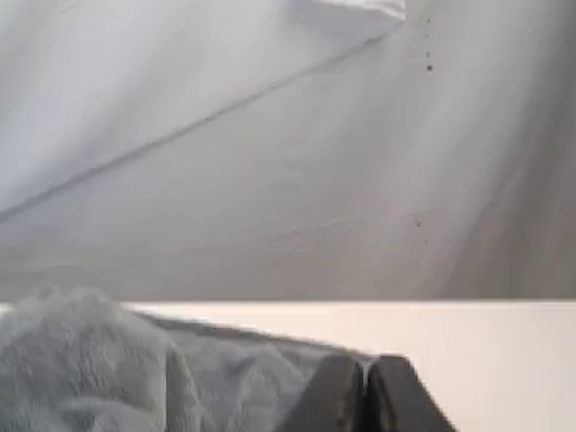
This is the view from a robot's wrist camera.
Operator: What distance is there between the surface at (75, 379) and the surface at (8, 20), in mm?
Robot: 884
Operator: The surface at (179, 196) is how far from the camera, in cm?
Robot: 124
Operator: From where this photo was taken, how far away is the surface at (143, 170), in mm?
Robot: 1230
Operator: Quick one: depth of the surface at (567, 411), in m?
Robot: 0.52
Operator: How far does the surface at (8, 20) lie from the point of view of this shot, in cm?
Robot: 116
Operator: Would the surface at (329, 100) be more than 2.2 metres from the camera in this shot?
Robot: No.
